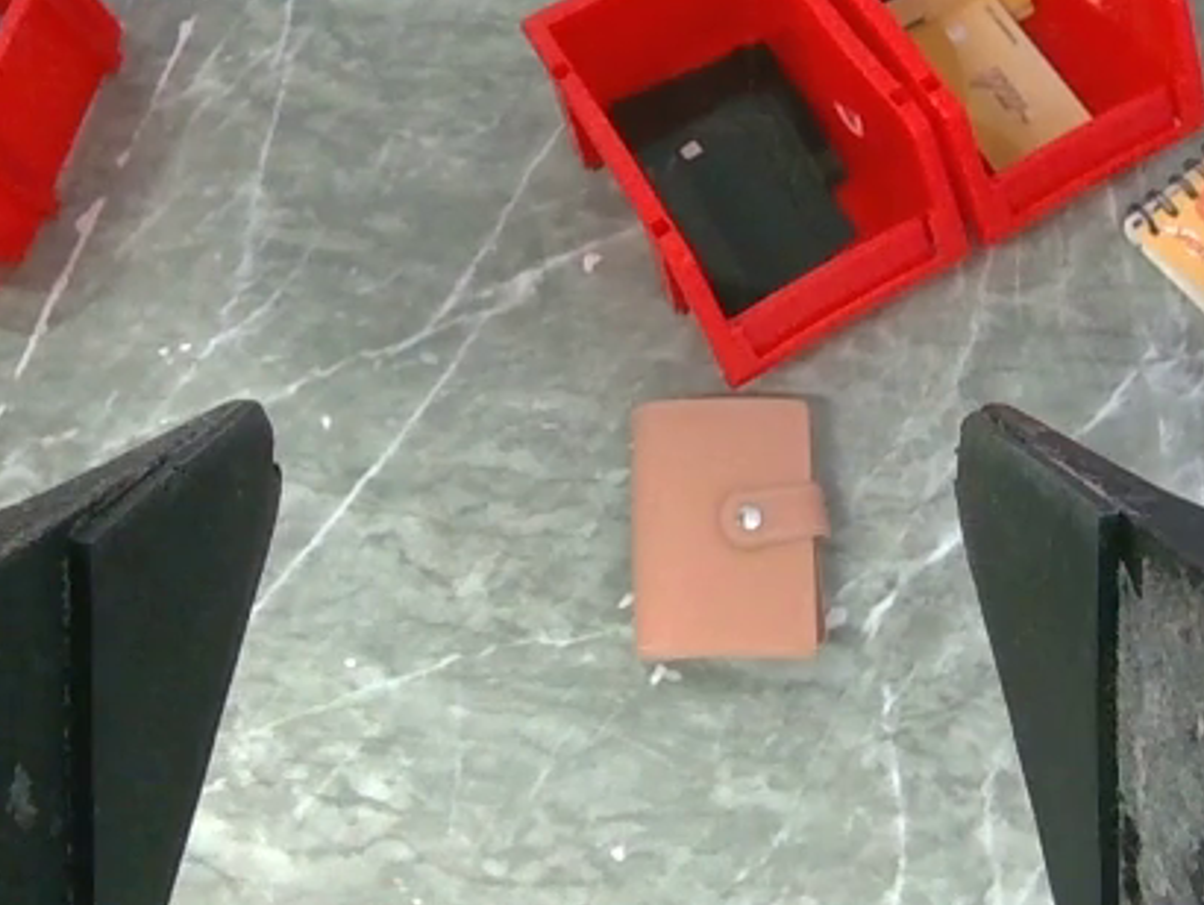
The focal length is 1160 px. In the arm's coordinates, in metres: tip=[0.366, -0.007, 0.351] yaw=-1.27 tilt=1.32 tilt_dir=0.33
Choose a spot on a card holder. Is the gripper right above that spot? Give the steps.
Card holder: pixel (726, 495)
Going straight down, the gripper lands at: (750, 687)
Offset right in the image ≈ -0.006 m
Offset up in the image ≈ 0.072 m
Image right, in the arm's axes = (cos(yaw), sin(yaw)) = (cos(-1.27), sin(-1.27)) = (0.296, -0.955)
Image up, in the arm's axes = (-sin(yaw), cos(yaw)) = (0.955, 0.296)
Move = offset right × image right + offset up × image up = -0.006 × (0.296, -0.955) + 0.072 × (0.955, 0.296) = (0.067, 0.027) m
New position = tip + move = (0.366, -0.007) + (0.067, 0.027) = (0.433, 0.020) m
Length of the move = √(0.067² + 0.027²) = 0.072 m
Lined up (within 0.02 m)? 0.072 ≥ 0.02, so no
